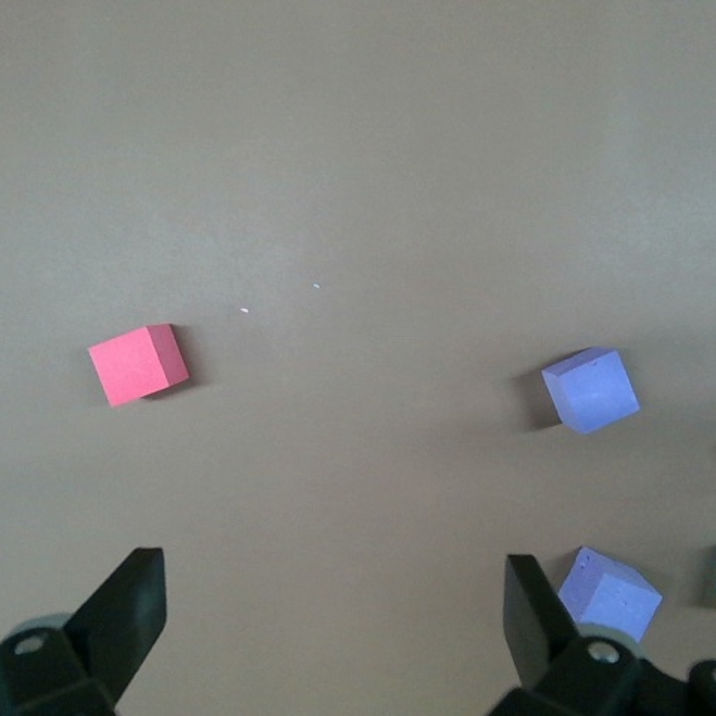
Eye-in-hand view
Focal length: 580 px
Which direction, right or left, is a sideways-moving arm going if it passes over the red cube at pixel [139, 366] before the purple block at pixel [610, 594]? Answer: right
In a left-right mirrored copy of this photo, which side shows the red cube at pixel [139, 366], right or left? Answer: right
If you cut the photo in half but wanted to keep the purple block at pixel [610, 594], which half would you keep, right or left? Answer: right
